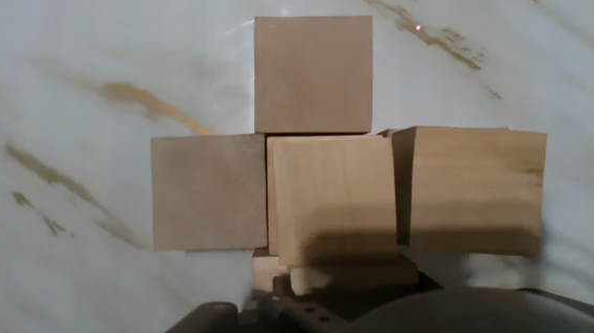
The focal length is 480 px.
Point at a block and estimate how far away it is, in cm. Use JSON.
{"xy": [312, 49], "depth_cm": 23.7}
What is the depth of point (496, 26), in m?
0.29
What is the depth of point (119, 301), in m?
0.30
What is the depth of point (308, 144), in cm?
19.5
